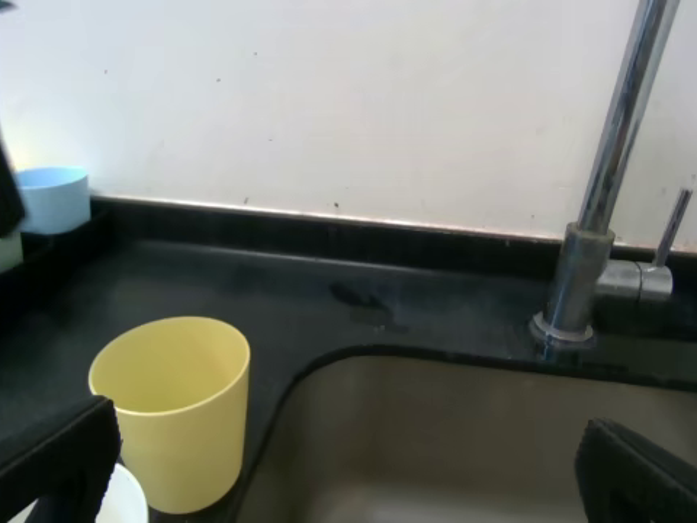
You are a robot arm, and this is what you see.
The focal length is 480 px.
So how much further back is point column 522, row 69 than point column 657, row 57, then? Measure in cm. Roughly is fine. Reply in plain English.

From the viewpoint, point column 522, row 69 is farther than point column 657, row 57 by approximately 12 centimetres.

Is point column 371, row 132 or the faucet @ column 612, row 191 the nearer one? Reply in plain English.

Weighing point column 371, row 132 against the faucet @ column 612, row 191 for camera distance, the nearer is the faucet @ column 612, row 191.

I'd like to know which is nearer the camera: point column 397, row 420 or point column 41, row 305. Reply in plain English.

Depth-wise, of point column 397, row 420 and point column 41, row 305, the nearer is point column 397, row 420.

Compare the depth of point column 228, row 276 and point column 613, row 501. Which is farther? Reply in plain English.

Seen from the camera, of point column 228, row 276 and point column 613, row 501 the further one is point column 228, row 276.

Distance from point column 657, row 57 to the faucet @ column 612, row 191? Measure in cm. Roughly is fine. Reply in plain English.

Taking depth into account, the faucet @ column 612, row 191 and point column 657, row 57 are 9 centimetres apart.

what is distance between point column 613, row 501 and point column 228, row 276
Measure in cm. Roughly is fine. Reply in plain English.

The distance of point column 613, row 501 from point column 228, row 276 is about 44 centimetres.

